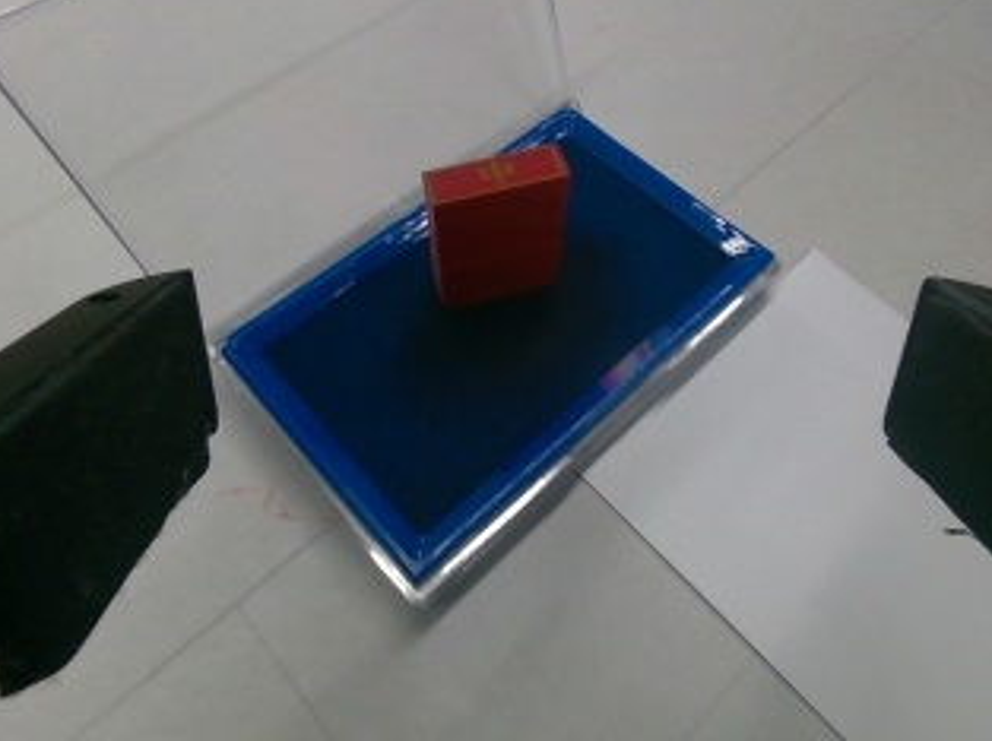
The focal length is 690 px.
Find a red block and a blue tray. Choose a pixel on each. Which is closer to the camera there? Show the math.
Red block: at (496, 197), depth: about 15.3 cm
Blue tray: at (442, 403), depth: about 17.3 cm
Depths: 15.3 < 17.3
Answer: red block
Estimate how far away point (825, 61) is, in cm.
25.9
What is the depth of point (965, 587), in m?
0.17
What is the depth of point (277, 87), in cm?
18.5
